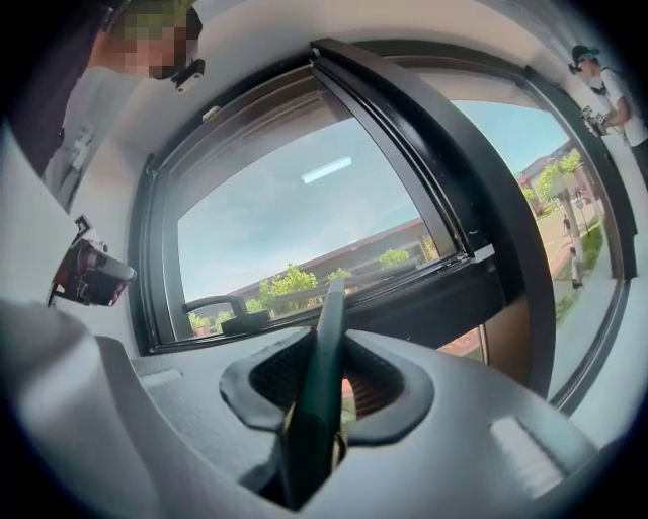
<question>How far from the camera would you say the dark green squeegee handle at (322,365) is?
A: 3 cm
B: 5 cm
C: 9 cm</question>
<answer>C: 9 cm</answer>
<question>What's the distance to point (418,169) from the camera position?
A: 20 cm
B: 31 cm</question>
<answer>A: 20 cm</answer>
<question>how far point (263,214) from the dark green squeegee handle at (322,365)
A: 23 cm
B: 50 cm</question>
<answer>B: 50 cm</answer>
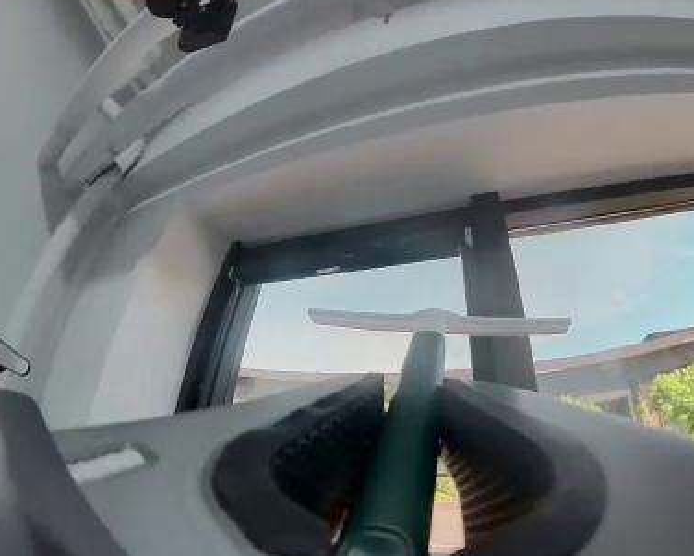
<question>How far from the camera would you say the dark mullion at (490,285) is?
A: 52 cm
B: 85 cm</question>
<answer>A: 52 cm</answer>
<question>What's the distance to point (263,141) from the camera position?
A: 69 cm
B: 146 cm</question>
<answer>A: 69 cm</answer>
<question>how far point (215,296) from the dark mullion at (490,285)
A: 202 cm
B: 56 cm
C: 132 cm
D: 86 cm</question>
<answer>D: 86 cm</answer>
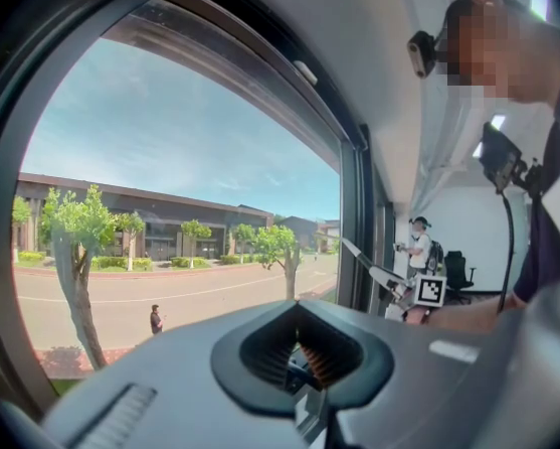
<question>How far from the camera would you say point (372,240) is?
A: 30 cm
B: 52 cm</question>
<answer>B: 52 cm</answer>
<question>What's the distance to point (373,110) from the camera position?
A: 22 cm
B: 44 cm</question>
<answer>B: 44 cm</answer>
<question>how far point (349,117) from point (411,153)
A: 260 cm
B: 122 cm
C: 57 cm
D: 27 cm</question>
<answer>C: 57 cm</answer>
